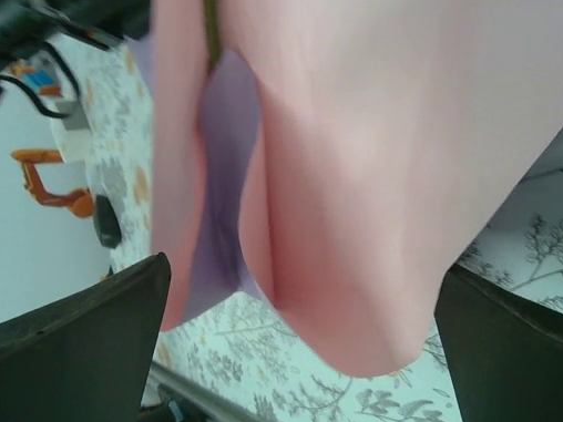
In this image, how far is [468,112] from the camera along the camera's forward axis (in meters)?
0.157

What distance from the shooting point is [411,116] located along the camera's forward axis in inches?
7.05

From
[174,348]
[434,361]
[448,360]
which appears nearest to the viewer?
[448,360]

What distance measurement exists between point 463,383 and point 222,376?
0.380m

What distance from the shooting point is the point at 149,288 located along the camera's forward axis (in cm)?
13.1

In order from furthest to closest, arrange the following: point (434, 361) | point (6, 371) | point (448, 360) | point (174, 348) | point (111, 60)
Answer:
point (174, 348) > point (111, 60) > point (434, 361) > point (448, 360) > point (6, 371)

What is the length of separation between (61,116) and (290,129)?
592 millimetres

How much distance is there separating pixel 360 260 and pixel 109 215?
1.891 ft

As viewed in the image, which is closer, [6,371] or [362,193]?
[6,371]

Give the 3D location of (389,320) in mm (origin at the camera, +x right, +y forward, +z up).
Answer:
(53, 210, -53)

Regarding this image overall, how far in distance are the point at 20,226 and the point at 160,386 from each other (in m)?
0.416

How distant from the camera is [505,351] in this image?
0.090 meters

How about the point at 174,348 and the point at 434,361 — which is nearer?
the point at 434,361

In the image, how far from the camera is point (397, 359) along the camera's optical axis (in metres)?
0.206

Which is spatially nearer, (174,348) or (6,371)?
(6,371)

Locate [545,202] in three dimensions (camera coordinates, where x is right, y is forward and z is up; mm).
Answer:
(88, 140, 3)

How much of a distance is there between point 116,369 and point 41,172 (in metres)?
0.887

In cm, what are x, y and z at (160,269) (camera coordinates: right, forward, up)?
(-3.9, 14.1, -1.9)

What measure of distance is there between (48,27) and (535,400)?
32.8 cm

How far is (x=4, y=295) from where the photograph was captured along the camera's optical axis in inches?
32.15

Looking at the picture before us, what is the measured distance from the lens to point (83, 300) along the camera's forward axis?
0.102m

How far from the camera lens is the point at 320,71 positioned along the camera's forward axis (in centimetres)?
21.6

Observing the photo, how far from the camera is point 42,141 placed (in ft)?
2.903
